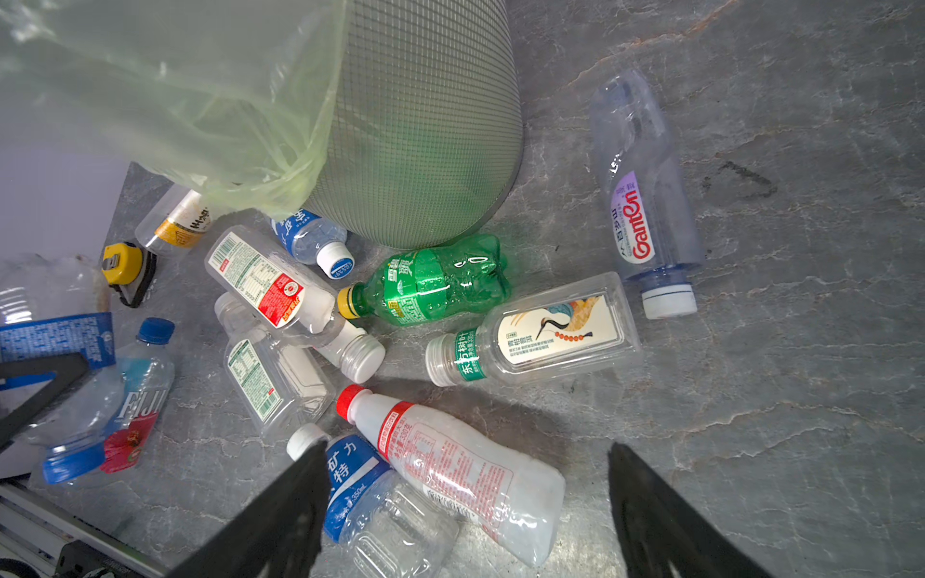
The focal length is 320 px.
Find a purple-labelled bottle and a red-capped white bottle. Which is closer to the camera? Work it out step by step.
Purple-labelled bottle: pixel (637, 167), depth ≈ 23.9 cm
Red-capped white bottle: pixel (506, 490), depth ≈ 21.3 cm
Compare the depths: 21.3 < 23.9
Closer: red-capped white bottle
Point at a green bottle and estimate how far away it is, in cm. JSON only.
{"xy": [441, 282], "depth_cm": 26.3}
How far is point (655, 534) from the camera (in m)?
0.08
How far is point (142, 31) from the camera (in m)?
0.08
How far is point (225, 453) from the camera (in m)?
0.37
